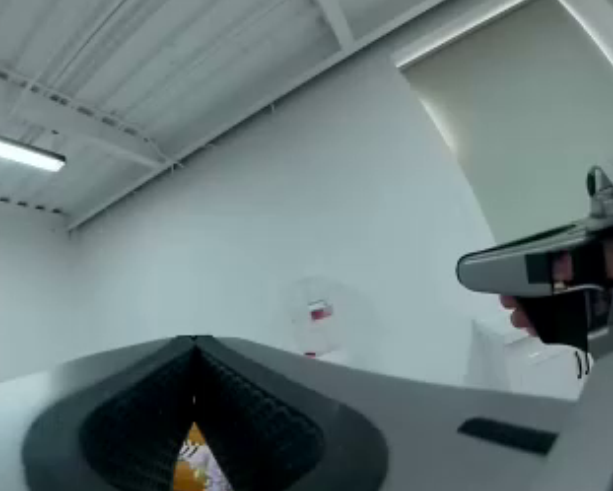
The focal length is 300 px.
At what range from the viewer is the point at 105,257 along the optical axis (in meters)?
2.846

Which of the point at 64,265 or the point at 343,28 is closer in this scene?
the point at 343,28

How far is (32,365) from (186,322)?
6.331 ft

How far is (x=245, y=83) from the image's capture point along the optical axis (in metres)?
2.100

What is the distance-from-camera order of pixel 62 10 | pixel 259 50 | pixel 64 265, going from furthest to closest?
pixel 64 265 > pixel 259 50 > pixel 62 10

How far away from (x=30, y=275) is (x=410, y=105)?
397.4 cm

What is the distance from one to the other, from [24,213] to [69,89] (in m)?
2.080

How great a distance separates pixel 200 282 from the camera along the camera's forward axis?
240.1 cm

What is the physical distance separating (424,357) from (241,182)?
173.9cm

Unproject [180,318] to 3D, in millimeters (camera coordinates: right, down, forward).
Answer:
(-1050, 675, 2454)

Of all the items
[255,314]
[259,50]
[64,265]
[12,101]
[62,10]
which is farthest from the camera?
[64,265]

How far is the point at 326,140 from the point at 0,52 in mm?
2268

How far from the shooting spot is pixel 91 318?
2.892 m

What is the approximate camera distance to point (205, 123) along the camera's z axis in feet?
7.483

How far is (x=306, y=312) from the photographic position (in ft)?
6.061

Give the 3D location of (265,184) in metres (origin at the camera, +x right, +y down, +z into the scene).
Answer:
(-0.297, -0.458, 2.233)

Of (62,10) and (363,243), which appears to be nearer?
(62,10)

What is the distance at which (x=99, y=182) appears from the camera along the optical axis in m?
2.564

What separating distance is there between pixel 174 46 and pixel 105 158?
1.393 metres

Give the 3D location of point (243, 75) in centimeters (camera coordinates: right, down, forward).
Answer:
(-40.9, -128.9, 202.0)

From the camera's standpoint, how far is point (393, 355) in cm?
192.5

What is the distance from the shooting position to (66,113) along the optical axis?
4.745ft

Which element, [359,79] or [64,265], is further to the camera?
[64,265]
